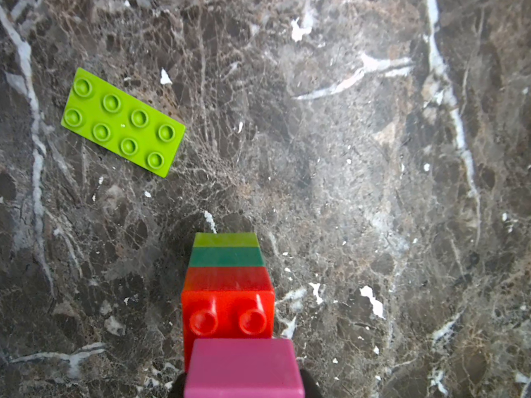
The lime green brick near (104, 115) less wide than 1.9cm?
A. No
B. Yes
A. No
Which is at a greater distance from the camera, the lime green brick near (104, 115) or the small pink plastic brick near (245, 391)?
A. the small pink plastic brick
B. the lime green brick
B. the lime green brick
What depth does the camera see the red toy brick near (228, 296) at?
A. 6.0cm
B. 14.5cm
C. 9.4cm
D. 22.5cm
C. 9.4cm
